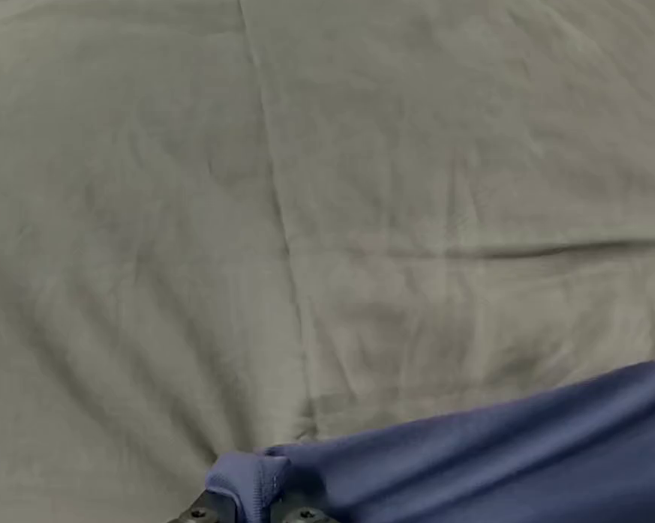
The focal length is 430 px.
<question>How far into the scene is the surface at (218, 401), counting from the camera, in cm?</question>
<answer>9.7</answer>
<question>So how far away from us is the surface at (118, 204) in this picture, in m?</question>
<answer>0.134</answer>
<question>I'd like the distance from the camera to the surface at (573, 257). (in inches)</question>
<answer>4.9</answer>
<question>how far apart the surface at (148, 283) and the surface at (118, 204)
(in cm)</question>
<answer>3.7</answer>
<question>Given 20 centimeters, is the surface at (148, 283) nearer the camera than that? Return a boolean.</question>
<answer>true</answer>
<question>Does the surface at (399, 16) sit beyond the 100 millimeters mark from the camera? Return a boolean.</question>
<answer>true</answer>
